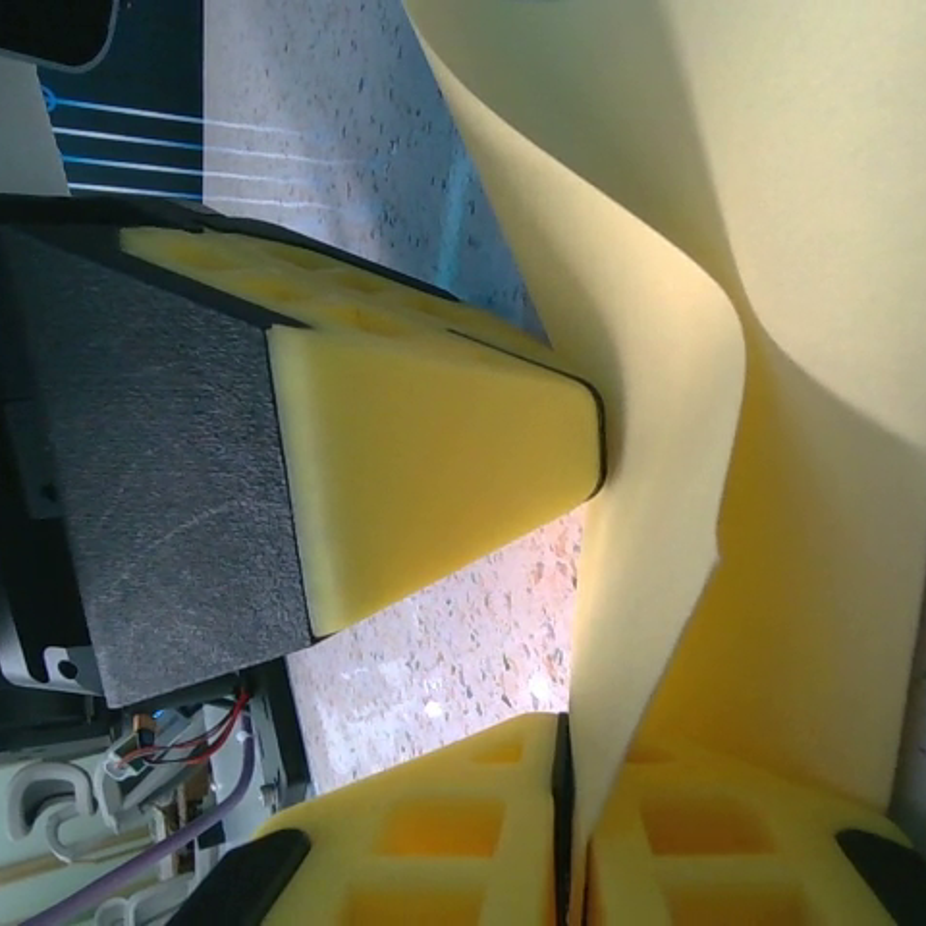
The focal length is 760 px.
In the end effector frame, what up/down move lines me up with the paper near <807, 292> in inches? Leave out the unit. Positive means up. 2
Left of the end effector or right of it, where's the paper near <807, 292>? right
